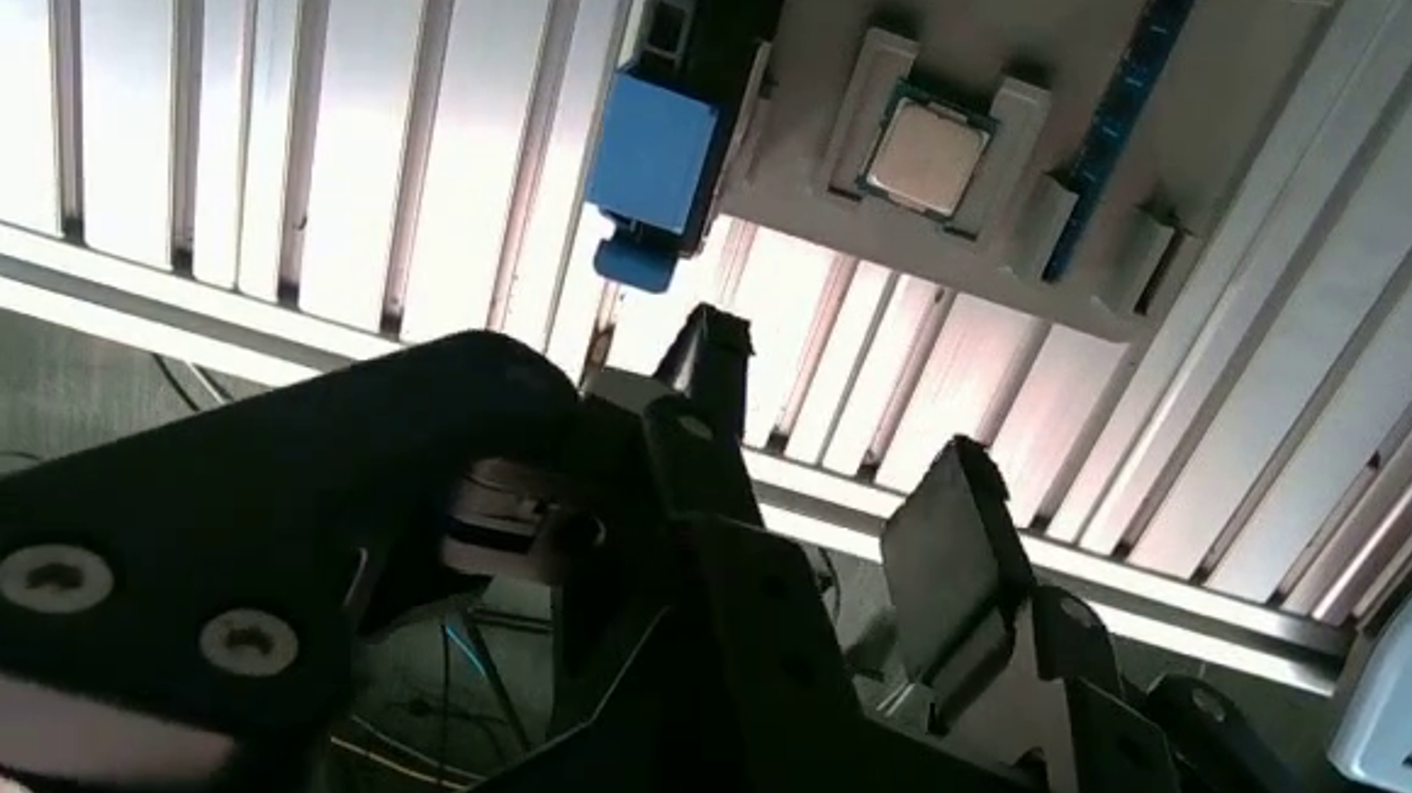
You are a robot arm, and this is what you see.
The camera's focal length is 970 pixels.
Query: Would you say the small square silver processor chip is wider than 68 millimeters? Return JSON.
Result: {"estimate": false}
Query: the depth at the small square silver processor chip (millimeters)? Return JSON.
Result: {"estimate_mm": 322}
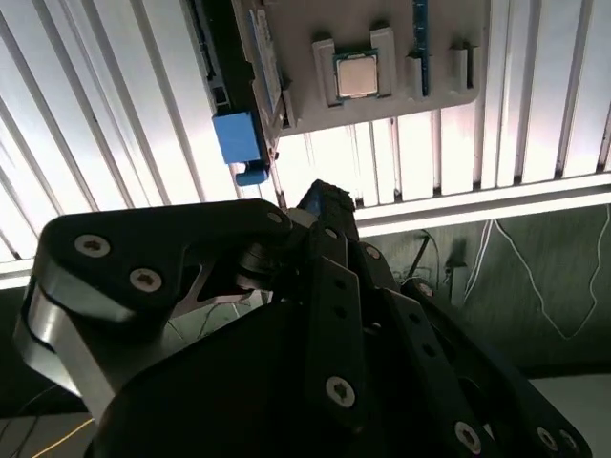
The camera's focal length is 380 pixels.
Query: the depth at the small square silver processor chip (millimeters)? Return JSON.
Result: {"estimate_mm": 312}
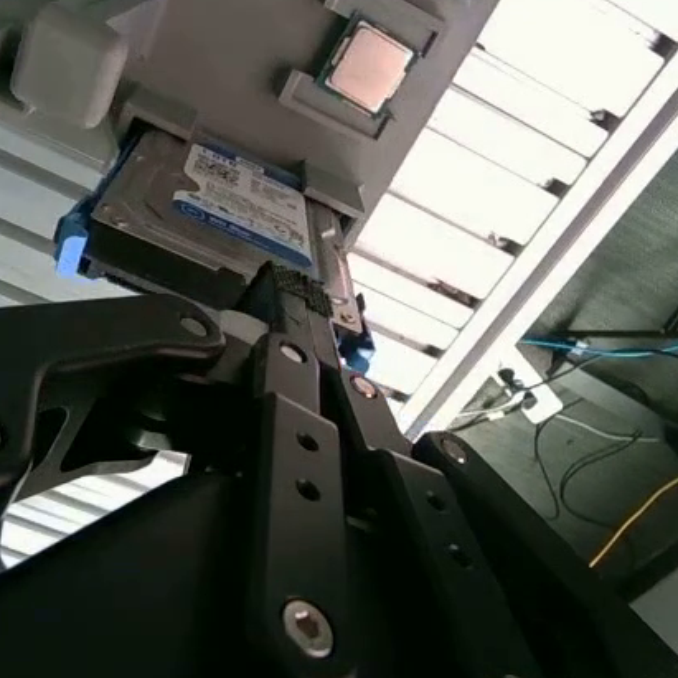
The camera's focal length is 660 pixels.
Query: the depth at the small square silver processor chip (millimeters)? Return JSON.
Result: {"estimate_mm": 309}
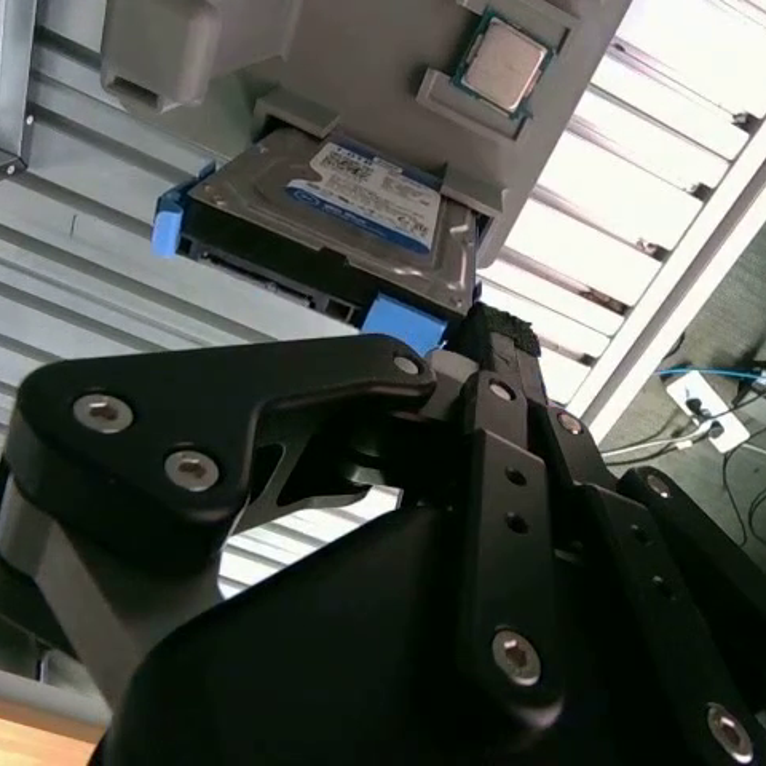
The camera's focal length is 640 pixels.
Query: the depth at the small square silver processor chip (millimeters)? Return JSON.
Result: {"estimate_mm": 298}
